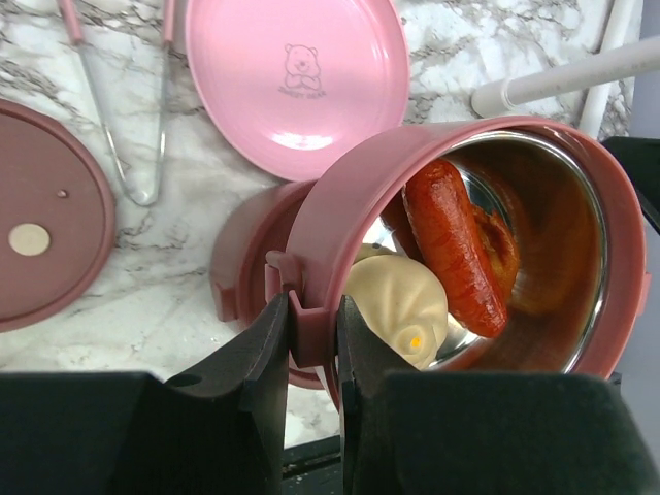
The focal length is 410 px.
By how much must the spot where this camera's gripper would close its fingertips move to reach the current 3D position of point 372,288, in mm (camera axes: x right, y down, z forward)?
(23, -4, 20)

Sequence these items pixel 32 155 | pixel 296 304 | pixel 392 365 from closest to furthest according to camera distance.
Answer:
1. pixel 392 365
2. pixel 296 304
3. pixel 32 155

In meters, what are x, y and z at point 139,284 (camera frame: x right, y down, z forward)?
(-0.147, 0.024, 0.304)

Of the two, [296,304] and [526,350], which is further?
[526,350]

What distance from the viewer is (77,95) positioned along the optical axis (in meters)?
0.273

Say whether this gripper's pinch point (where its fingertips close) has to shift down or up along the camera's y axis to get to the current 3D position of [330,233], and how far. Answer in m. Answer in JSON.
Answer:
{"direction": "up", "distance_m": 0.025}

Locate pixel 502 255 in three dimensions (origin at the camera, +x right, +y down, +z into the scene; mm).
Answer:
(84, 1, 201)

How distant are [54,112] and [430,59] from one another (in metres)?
0.344

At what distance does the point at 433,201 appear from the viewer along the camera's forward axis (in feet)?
0.554

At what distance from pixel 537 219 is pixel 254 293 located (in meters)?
0.161

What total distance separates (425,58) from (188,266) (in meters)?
0.314

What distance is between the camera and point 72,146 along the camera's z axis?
0.858ft

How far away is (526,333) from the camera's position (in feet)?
0.691

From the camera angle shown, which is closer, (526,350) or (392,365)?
(392,365)

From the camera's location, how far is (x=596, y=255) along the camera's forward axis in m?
0.184

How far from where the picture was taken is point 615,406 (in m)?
0.032

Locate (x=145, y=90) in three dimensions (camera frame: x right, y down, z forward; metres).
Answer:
(-0.137, -0.118, 0.292)

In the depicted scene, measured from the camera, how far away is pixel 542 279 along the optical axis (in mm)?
207

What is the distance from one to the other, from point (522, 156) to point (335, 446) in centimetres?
34.8

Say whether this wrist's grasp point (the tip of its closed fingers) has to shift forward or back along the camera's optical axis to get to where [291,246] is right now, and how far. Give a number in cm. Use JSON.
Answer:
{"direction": "forward", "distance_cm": 1.9}

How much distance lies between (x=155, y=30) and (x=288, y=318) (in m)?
0.273

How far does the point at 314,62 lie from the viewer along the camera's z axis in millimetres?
351

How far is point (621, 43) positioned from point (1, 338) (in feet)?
2.504

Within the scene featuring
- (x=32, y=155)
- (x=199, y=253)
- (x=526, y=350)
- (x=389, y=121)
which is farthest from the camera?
(x=389, y=121)

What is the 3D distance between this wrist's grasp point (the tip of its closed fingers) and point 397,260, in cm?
4.8

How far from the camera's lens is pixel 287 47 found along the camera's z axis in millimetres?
338

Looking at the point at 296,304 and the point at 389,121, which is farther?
the point at 389,121
